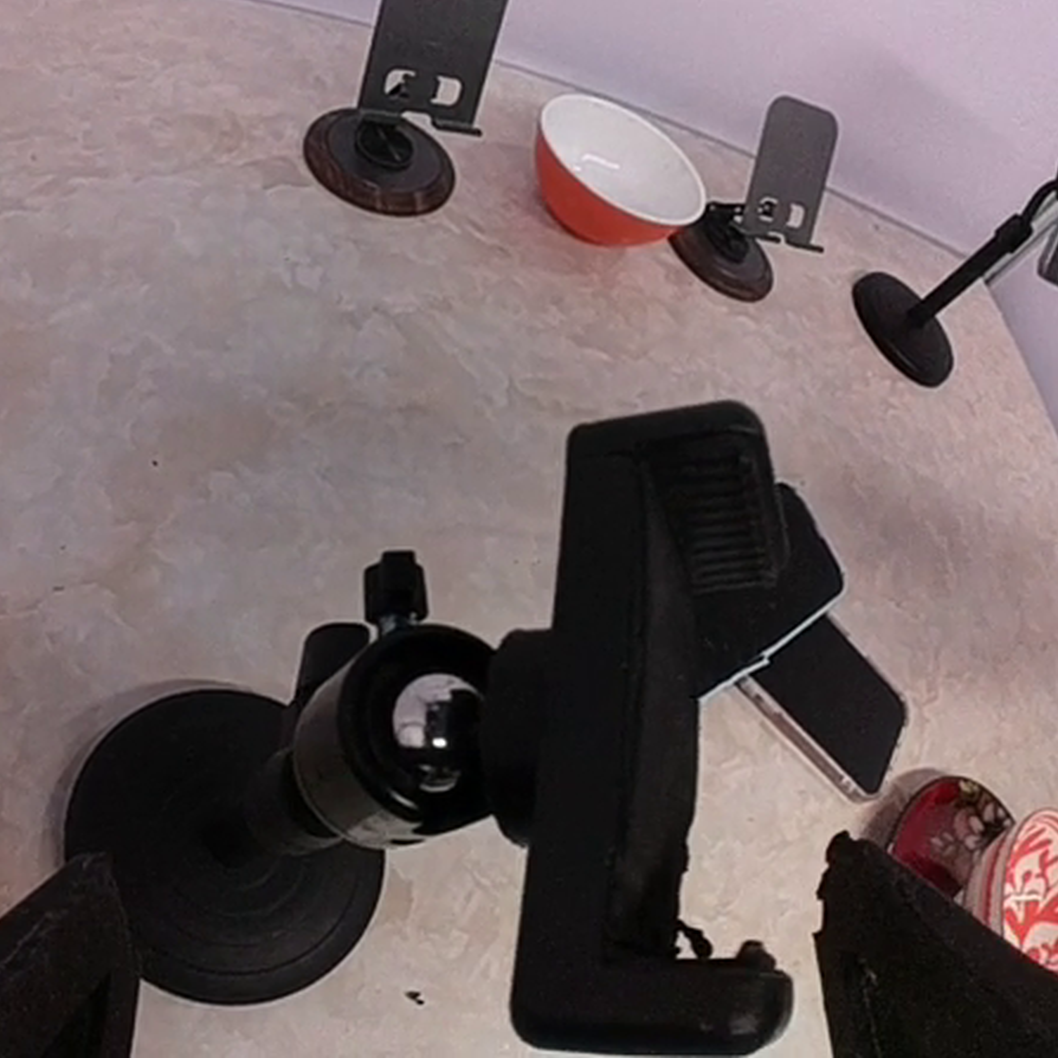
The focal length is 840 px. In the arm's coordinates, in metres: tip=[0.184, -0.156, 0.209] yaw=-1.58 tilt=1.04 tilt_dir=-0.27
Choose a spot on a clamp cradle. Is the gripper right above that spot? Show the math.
Clamp cradle: pixel (652, 730)
Where the gripper would land: (474, 905)
Offset right in the image ≈ 0.008 m
Offset up in the image ≈ 0.016 m
Image right, in the arm's axes = (cos(yaw), sin(yaw)) = (cos(-1.58), sin(-1.58)) = (-0.009, -1.000)
Image up, in the arm's axes = (-sin(yaw), cos(yaw)) = (1.000, -0.009)
Move = offset right × image right + offset up × image up = 0.008 × (-0.009, -1.000) + 0.016 × (1.000, -0.009) = (0.016, -0.008) m
Goal = tip + move = (0.184, -0.156) + (0.016, -0.008) = (0.200, -0.164) m
Length of the move = √(0.016² + (-0.008)²) = 0.018 m
Lined up (within 0.02 m)? 0.018 < 0.02, so yes
